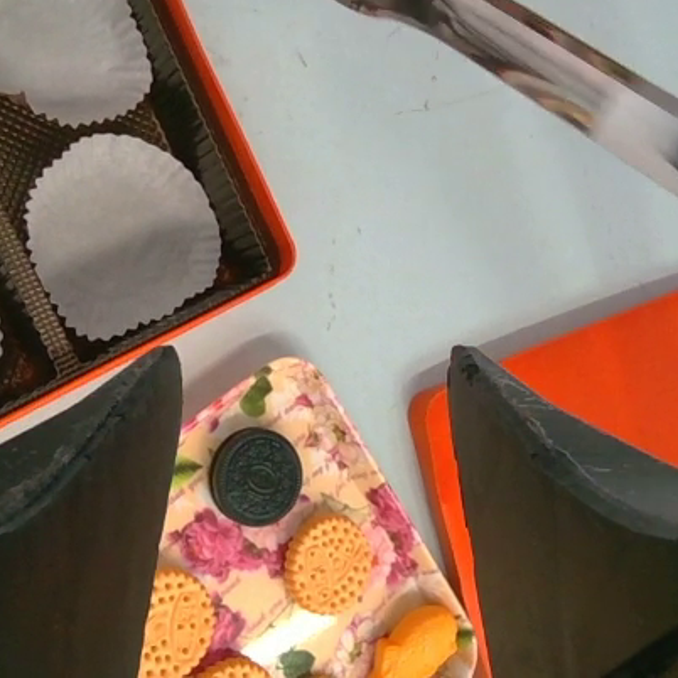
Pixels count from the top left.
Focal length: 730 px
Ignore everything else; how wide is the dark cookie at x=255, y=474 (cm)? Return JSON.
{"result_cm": 4.7}
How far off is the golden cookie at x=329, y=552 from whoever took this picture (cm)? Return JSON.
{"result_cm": 36.3}
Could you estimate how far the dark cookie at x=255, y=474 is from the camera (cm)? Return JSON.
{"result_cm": 34.7}
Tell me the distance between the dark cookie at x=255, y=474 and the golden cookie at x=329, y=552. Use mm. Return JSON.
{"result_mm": 58}
